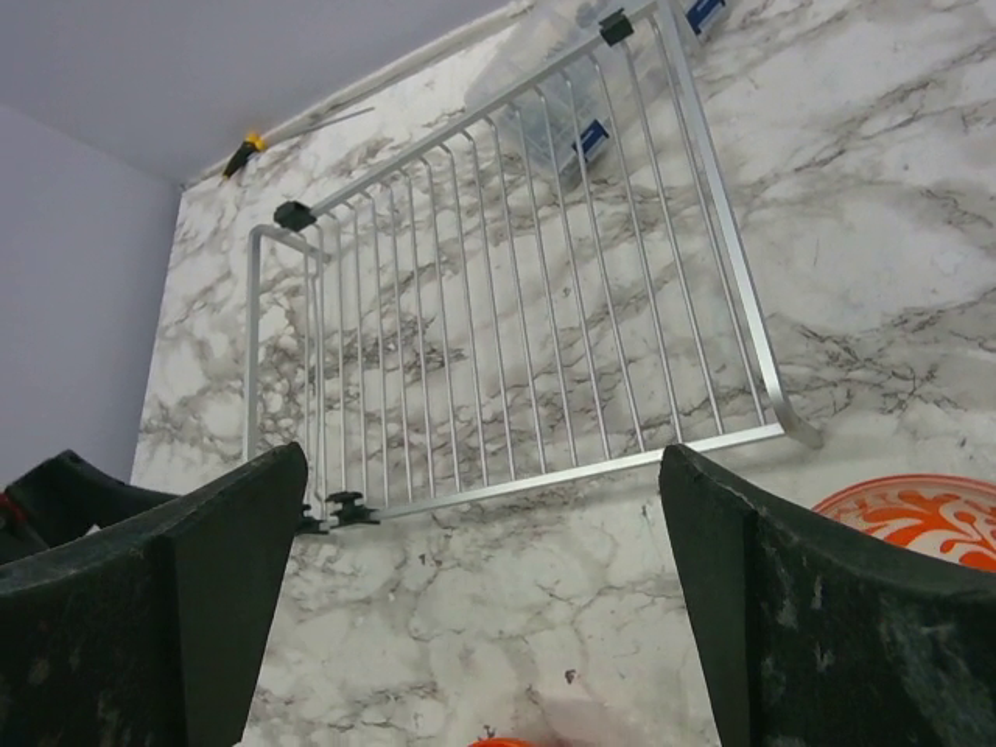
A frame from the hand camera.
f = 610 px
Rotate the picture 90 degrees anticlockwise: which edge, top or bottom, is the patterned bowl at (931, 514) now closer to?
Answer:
top
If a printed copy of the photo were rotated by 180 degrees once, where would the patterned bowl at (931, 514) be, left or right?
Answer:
left
